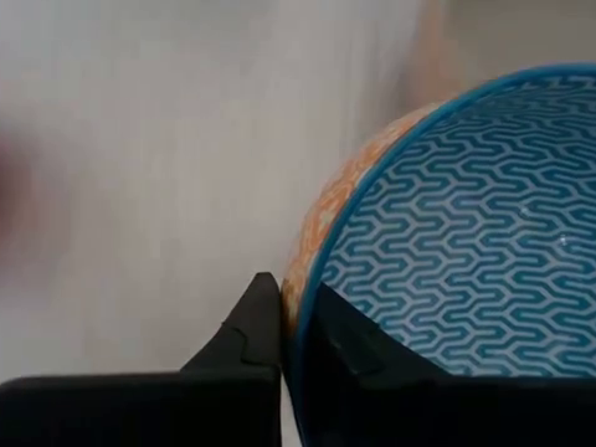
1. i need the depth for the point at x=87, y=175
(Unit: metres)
0.21 m
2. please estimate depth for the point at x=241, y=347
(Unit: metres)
0.07 m
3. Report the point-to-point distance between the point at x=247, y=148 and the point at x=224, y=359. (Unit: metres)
0.17 m
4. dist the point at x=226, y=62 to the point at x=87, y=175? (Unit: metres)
0.10 m
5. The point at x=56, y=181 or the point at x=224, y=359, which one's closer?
the point at x=224, y=359
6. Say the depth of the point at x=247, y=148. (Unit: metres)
0.22 m
